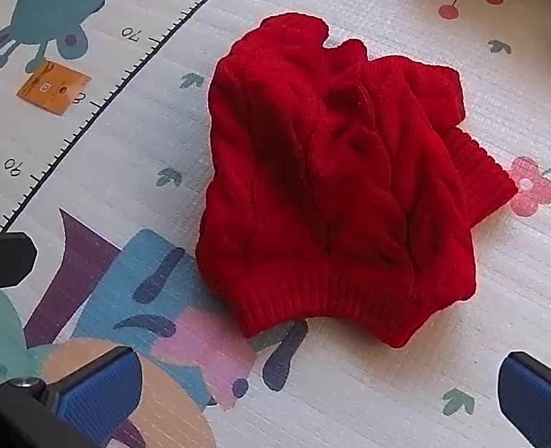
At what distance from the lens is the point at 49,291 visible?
0.461 metres

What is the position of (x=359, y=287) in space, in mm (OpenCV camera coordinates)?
(61, 47, 398)

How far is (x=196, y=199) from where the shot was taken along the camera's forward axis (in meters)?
0.481

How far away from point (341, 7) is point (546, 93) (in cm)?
24.1

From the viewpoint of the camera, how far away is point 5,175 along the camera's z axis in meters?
0.524

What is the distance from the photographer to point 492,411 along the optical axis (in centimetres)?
37.1

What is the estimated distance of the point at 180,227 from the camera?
47.1cm

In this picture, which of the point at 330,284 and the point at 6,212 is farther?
the point at 6,212

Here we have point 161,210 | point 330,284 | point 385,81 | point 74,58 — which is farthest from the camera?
point 74,58

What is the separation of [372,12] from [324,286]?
32.5 centimetres

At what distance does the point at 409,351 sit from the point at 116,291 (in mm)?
246

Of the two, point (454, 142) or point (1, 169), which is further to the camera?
point (1, 169)

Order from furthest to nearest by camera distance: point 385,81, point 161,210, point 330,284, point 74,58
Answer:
1. point 74,58
2. point 161,210
3. point 330,284
4. point 385,81

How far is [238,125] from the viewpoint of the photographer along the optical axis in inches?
16.25

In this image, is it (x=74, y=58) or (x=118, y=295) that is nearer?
(x=118, y=295)

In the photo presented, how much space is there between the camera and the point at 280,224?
1.346 ft

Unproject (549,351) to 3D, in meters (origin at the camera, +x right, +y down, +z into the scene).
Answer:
(0.214, 0.101, 0.383)

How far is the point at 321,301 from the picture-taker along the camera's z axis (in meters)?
0.406

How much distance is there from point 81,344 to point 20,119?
0.275 metres

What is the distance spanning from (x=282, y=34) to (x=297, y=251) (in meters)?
0.217

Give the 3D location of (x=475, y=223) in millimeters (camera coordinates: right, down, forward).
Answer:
(163, -1, 425)

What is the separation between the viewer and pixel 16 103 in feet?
1.866

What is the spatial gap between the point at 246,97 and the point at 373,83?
9.7cm
